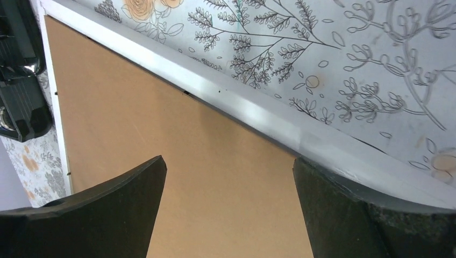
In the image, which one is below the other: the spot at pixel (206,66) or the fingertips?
the fingertips
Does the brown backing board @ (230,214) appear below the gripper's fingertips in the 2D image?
yes
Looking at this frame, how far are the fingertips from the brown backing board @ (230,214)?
about 0.090 metres
